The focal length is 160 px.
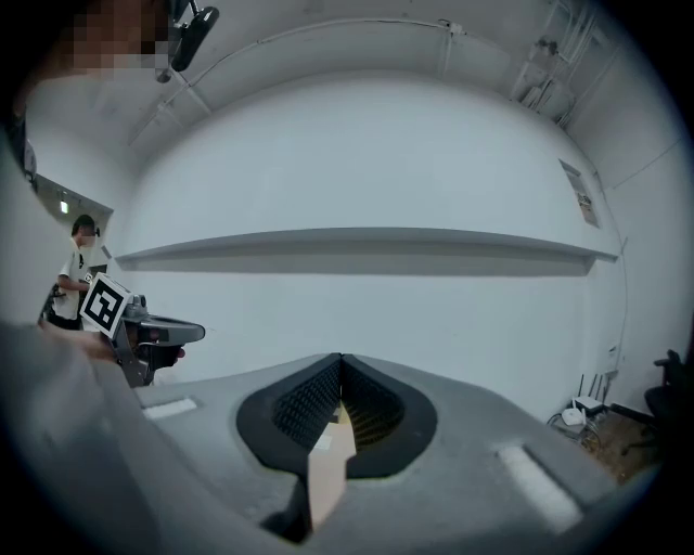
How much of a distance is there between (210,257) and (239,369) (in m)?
0.702

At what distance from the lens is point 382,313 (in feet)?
2.238

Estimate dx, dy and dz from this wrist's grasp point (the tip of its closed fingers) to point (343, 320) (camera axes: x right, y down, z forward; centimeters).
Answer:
(-0.4, 14.6, 59.6)

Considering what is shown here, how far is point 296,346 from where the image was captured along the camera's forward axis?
716 millimetres

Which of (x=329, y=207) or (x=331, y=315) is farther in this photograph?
(x=331, y=315)

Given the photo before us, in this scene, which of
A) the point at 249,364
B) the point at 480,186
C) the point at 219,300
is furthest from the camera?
the point at 219,300

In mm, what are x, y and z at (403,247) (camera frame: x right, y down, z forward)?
(261, -123, 706)

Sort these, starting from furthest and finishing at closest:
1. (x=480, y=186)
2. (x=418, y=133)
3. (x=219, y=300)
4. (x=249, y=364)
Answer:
(x=219, y=300) → (x=249, y=364) → (x=418, y=133) → (x=480, y=186)

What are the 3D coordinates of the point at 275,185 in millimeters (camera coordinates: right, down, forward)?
(-323, -414, 671)

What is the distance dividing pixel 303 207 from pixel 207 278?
789 mm

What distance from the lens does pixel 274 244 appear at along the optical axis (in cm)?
80.4

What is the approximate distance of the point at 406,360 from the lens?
2.090 ft

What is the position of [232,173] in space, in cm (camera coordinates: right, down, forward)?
(-64.5, -57.7, 73.6)

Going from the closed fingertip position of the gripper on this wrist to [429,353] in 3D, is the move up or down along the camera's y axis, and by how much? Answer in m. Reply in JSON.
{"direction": "down", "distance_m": 0.290}

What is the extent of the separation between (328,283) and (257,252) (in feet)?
1.421

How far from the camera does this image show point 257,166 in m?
0.714

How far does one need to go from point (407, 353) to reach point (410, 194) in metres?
0.659

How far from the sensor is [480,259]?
2.113ft

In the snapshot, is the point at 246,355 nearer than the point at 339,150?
No

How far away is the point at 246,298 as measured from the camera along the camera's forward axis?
0.789 meters

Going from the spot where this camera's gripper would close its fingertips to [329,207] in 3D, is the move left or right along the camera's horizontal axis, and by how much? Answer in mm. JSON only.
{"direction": "left", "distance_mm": 59}

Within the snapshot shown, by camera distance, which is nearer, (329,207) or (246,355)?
(329,207)

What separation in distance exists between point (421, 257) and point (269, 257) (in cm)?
73.8

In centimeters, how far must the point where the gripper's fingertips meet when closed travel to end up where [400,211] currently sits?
59.0

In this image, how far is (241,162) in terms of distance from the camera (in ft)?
2.433

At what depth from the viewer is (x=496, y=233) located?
0.513m

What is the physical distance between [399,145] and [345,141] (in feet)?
0.849
